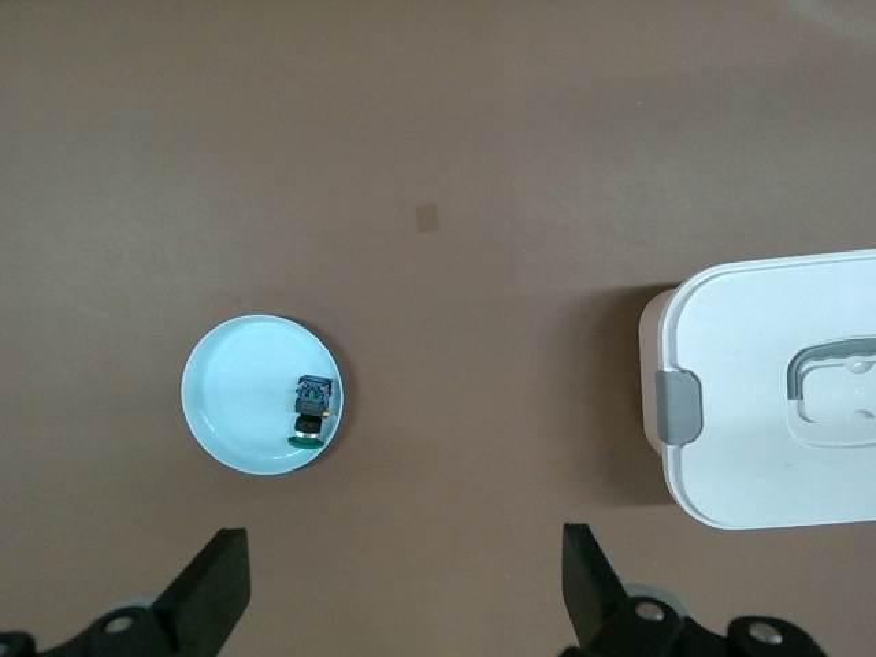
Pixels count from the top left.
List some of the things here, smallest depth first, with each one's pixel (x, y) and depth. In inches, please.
- white plastic storage box: [758, 378]; 17.9 in
- small toy figure: [314, 393]; 23.3 in
- light blue plate: [238, 385]; 24.2 in

